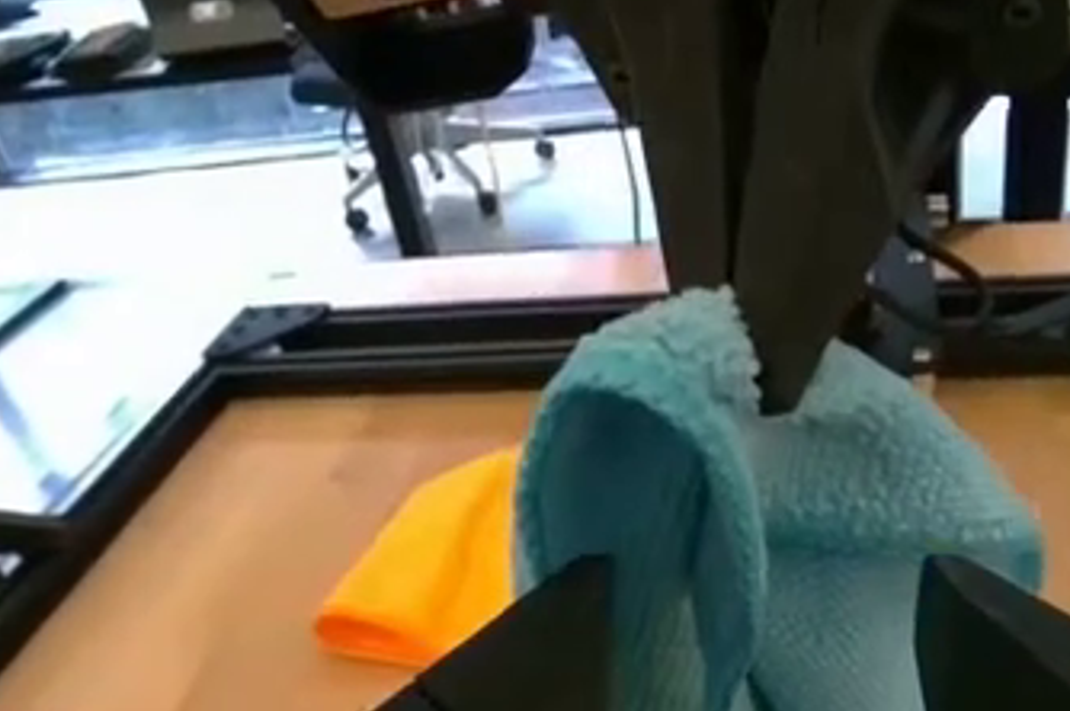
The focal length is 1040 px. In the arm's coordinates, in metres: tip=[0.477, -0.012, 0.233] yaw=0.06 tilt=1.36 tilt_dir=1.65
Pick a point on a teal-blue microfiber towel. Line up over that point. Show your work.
Teal-blue microfiber towel: pixel (767, 520)
Where the gripper would land: below the picture
Offset right in the picture ≈ 0.002 m
Offset up in the picture ≈ 0.021 m
Picture right, in the arm's axes = (cos(yaw), sin(yaw)) = (cos(0.06), sin(0.06)) = (0.998, 0.060)
Picture up, in the arm's axes = (-sin(yaw), cos(yaw)) = (-0.060, 0.998)
Move = offset right × picture right + offset up × picture up = 0.002 × (0.998, 0.060) + 0.021 × (-0.060, 0.998) = (0.001, 0.021) m
Goal = tip + move = (0.477, -0.012) + (0.001, 0.021) = (0.478, 0.009) m
Distance to move = √(0.001² + 0.021²) = 0.021 m
Lined up before moving (within 0.02 m)? 0.021 ≥ 0.02, so no
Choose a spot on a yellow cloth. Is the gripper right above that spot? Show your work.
Yellow cloth: pixel (424, 590)
Where the gripper would land: below the picture
Offset right in the picture ≈ -0.139 m
Offset up in the picture ≈ 0.261 m
Picture right, in the arm's axes = (cos(yaw), sin(yaw)) = (cos(0.06), sin(0.06)) = (0.998, 0.060)
Picture up, in the arm's axes = (-sin(yaw), cos(yaw)) = (-0.060, 0.998)
Move = offset right × picture right + offset up × picture up = -0.139 × (0.998, 0.060) + 0.261 × (-0.060, 0.998) = (-0.154, 0.252) m
Goal = tip + move = (0.477, -0.012) + (-0.154, 0.252) = (0.323, 0.240) m
Distance to move = √((-0.154)² + 0.252²) = 0.295 m
Lined up (within 0.02 m)? 0.295 ≥ 0.02, so no
